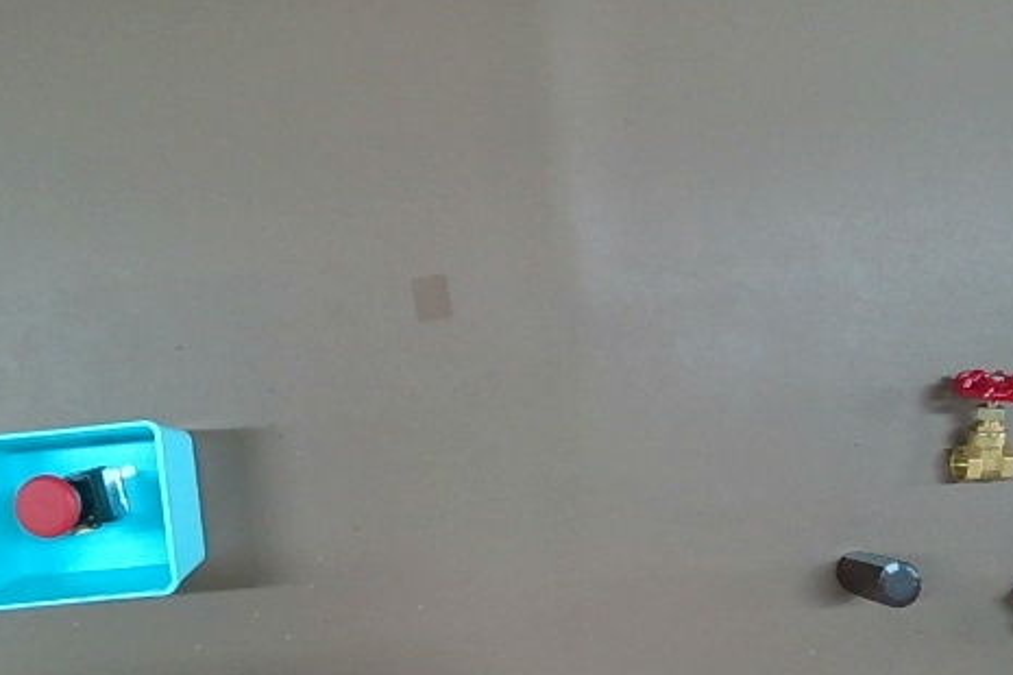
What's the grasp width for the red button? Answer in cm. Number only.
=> 3.9
